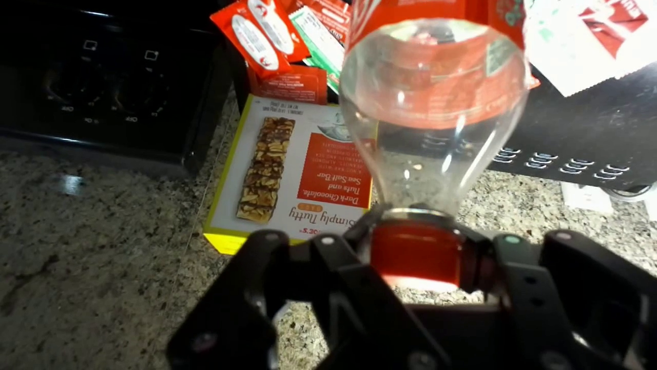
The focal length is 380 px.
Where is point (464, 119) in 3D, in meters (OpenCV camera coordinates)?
(0.047, -0.023, 0.132)

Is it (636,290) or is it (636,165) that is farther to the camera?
(636,165)

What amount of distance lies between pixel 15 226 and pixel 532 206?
2.187 ft

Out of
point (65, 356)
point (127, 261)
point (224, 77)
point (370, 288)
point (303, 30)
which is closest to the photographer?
point (370, 288)

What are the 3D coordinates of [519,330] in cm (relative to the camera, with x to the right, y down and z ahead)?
(3.8, 2.9, 7.7)

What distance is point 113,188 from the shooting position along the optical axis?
0.482 m

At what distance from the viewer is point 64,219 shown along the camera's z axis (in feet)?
1.496

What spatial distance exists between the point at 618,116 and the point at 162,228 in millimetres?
502

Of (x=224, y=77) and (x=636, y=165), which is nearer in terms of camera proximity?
(x=636, y=165)

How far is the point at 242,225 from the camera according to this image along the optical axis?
0.317 meters

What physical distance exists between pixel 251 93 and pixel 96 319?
0.297m

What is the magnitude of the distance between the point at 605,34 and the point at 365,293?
302 millimetres

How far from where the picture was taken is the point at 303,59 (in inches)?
13.33

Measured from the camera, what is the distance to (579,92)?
12.94 inches

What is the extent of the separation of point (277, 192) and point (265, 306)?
0.794 ft

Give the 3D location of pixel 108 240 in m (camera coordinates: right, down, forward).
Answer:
(-0.267, 0.065, 0.450)

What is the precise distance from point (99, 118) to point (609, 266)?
0.480 m

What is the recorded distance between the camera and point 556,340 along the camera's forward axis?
0.074m

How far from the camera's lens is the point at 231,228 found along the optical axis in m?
0.316

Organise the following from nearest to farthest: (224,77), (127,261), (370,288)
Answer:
(370,288)
(127,261)
(224,77)

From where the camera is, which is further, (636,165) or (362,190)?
(636,165)

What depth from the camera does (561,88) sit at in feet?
1.074

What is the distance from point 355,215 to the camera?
0.322m
